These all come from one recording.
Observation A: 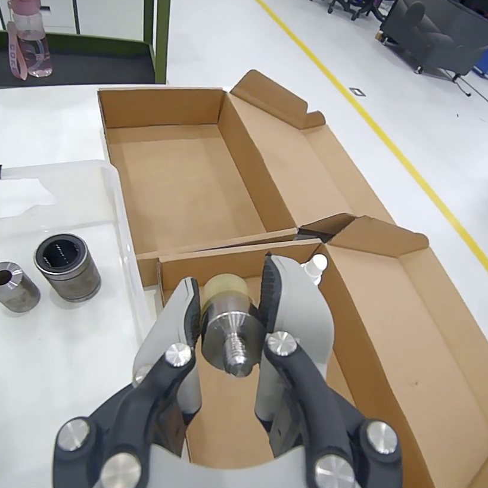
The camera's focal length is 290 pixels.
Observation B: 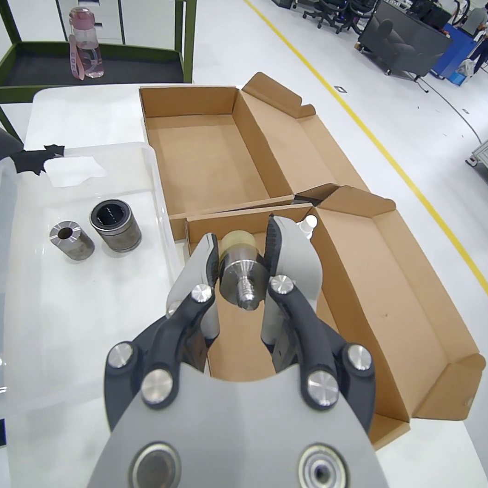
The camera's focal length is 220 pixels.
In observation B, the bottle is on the left.
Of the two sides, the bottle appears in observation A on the left.
